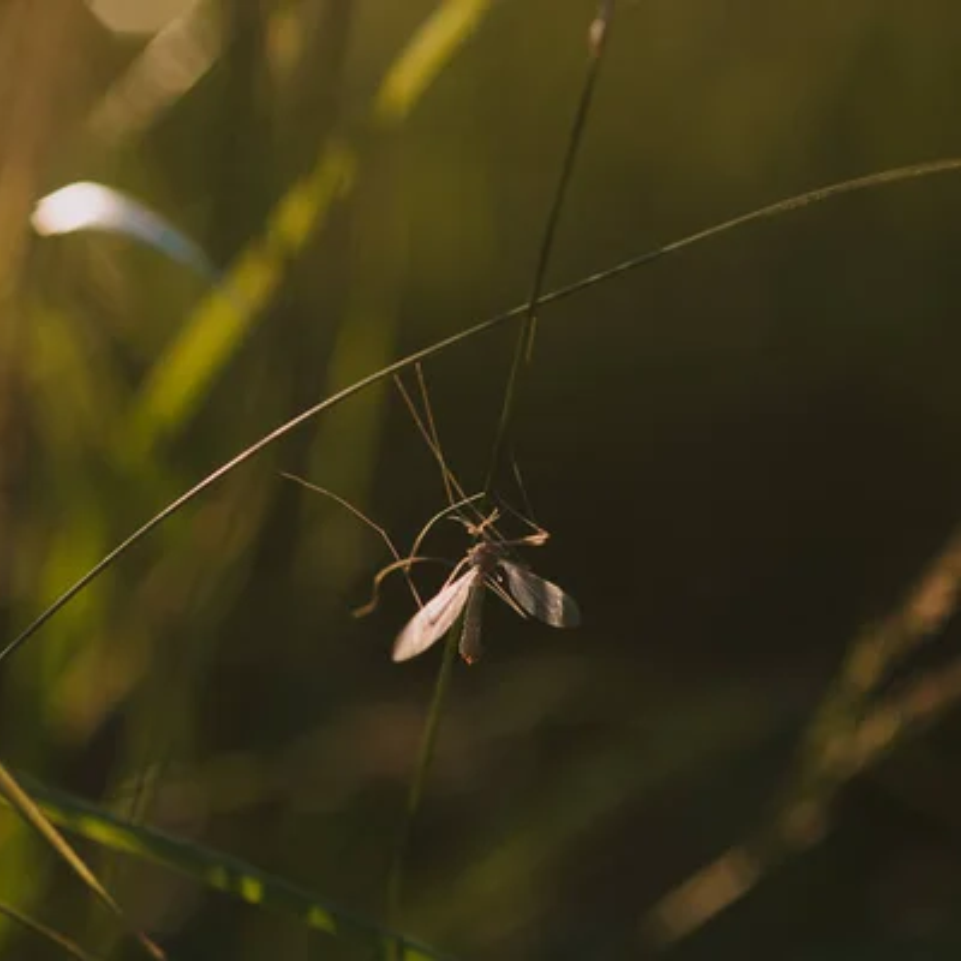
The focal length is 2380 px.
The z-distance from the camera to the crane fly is 33.2 centimetres.
